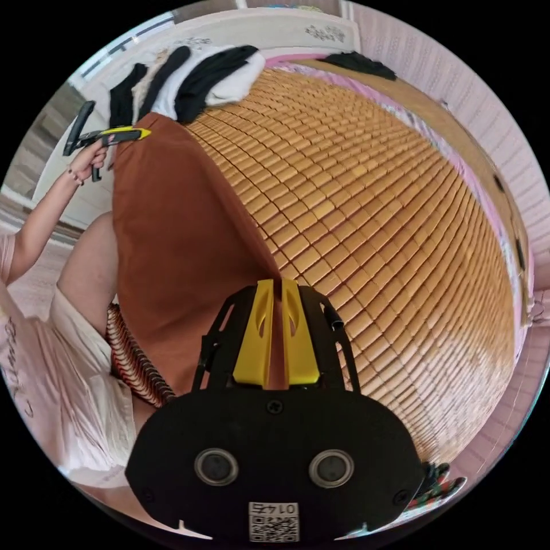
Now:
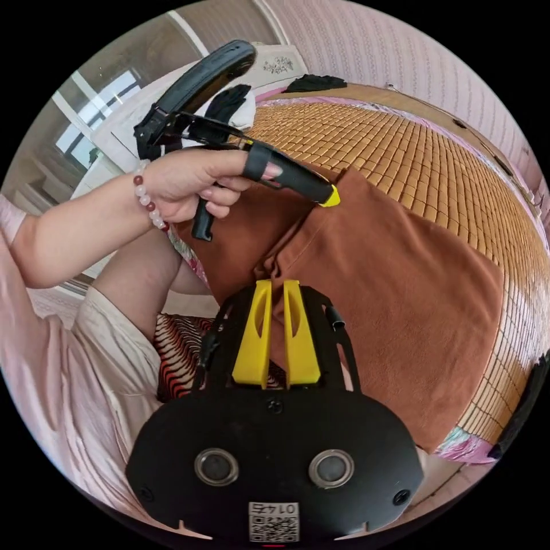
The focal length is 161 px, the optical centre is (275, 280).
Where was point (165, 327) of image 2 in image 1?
[114, 323]
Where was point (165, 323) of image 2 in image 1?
[113, 319]
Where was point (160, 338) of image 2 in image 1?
[110, 333]
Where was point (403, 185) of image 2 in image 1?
[356, 269]
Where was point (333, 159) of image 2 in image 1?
[291, 193]
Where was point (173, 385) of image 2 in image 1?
[119, 369]
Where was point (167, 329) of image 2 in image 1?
[115, 324]
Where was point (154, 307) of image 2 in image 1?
[105, 304]
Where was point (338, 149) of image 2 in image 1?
[309, 174]
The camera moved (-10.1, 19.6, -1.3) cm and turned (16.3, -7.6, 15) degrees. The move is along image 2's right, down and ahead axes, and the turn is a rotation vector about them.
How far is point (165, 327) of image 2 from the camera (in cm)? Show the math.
Same point in image 1: (114, 323)
Lens distortion: too large to triangulate
Depth: about 29.4 cm
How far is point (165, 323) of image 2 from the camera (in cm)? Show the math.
Same point in image 1: (113, 319)
Lens distortion: too large to triangulate
Depth: about 30.1 cm
